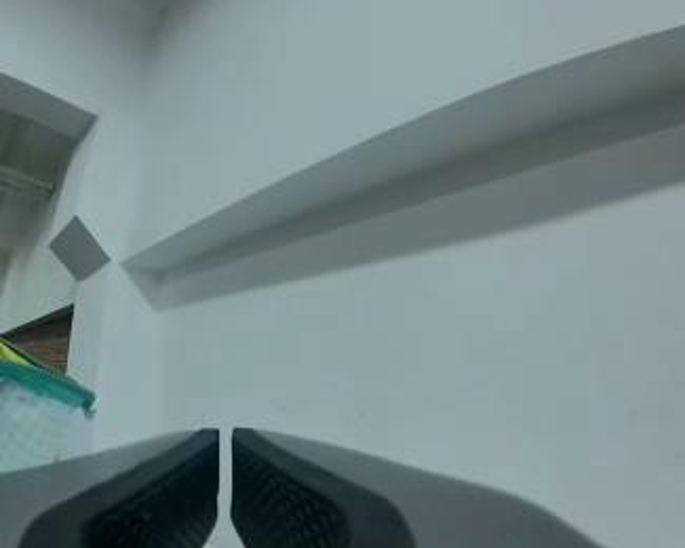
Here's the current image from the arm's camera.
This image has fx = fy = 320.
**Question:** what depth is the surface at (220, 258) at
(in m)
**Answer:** Close to 0.885 meters.

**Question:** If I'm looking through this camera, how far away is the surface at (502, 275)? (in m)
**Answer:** About 0.541 meters from the camera.

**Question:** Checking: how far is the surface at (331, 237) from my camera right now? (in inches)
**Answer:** The depth is 28.2 inches.

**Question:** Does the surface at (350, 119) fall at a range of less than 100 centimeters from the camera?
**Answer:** yes

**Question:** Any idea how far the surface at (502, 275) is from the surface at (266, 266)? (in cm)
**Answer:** The distance is about 51.4 centimeters.

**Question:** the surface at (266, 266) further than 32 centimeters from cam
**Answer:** yes

